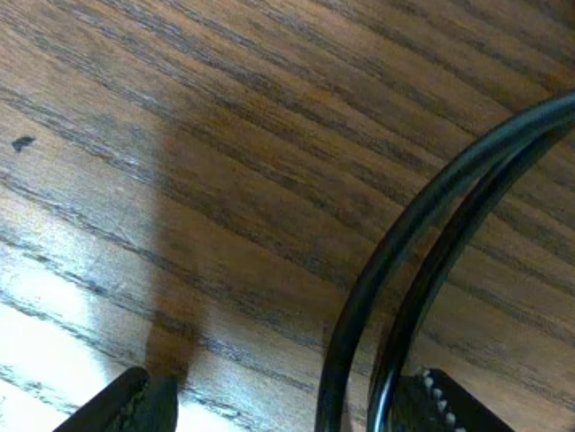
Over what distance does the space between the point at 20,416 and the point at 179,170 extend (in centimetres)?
5.7

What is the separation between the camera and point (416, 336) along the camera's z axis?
10.0 centimetres

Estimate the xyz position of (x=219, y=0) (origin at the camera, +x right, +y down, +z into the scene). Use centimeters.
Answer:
(-1.1, -3.5, 8.5)

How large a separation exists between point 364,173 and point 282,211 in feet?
0.053

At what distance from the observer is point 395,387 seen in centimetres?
9.5

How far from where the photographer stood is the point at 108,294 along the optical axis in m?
0.095

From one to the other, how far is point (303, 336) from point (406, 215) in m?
0.030

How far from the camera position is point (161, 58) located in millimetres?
87

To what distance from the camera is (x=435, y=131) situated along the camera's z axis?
93 mm

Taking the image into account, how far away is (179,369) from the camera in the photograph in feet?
0.324

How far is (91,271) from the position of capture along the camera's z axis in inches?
3.68

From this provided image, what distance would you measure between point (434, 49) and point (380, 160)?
21mm

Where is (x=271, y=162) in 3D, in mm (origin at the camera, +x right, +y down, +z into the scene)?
(-3, -9, 92)

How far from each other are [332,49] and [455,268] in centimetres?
4.6

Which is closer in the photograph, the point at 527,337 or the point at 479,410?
the point at 479,410

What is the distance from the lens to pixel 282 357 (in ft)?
0.328

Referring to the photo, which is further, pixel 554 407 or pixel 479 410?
pixel 554 407

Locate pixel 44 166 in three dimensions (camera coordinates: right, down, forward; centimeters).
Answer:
(-4.2, -0.8, 8.9)

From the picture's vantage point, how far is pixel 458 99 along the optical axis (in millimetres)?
92

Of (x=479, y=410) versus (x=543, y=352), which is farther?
(x=543, y=352)

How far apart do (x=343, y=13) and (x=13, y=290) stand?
7.5 cm
